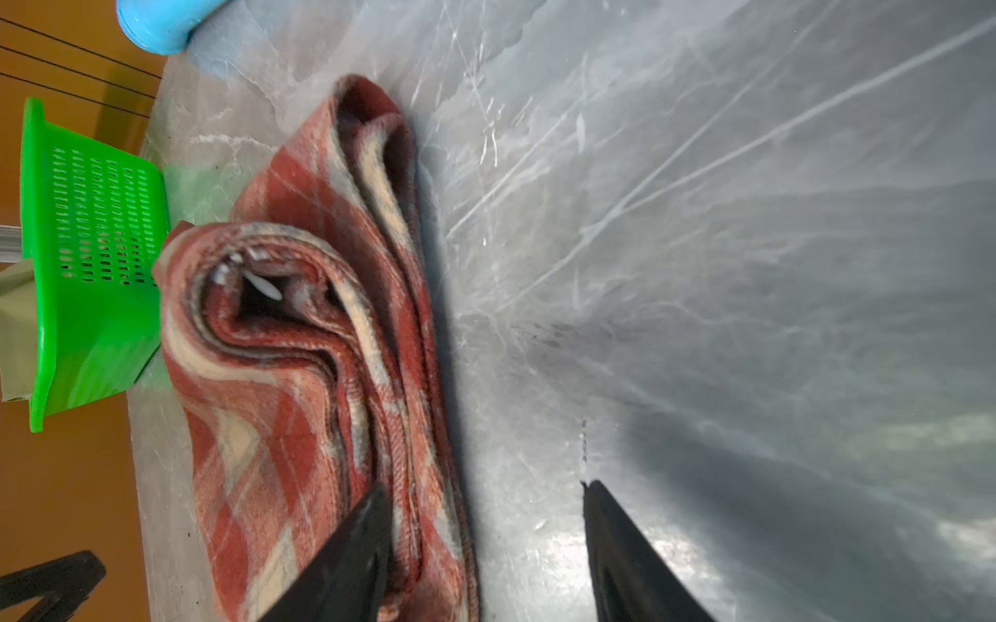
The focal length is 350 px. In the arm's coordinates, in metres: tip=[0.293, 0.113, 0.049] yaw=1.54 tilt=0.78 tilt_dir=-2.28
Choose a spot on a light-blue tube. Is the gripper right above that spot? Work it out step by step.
Light-blue tube: at (157, 22)
Where the gripper would land: (546, 451)
Offset right in the picture ≈ -0.354 m
Offset up in the picture ≈ 0.277 m
Picture right, in the arm's axes = (cos(yaw), sin(yaw)) = (cos(1.54), sin(1.54)) = (0.031, 1.000)
Picture up, in the arm's axes = (-sin(yaw), cos(yaw)) = (-1.000, 0.031)
Move = offset right * picture right + offset up * picture up = -0.354 * (0.031, 1.000) + 0.277 * (-1.000, 0.031) = (-0.288, -0.345) m
Target = tip + move = (0.293, 0.113) + (-0.288, -0.345) = (0.005, -0.232) m
Distance to move = sqrt((-0.288)^2 + (-0.345)^2) = 0.449 m
Lined up (within 0.02 m)? 0.449 >= 0.02, so no
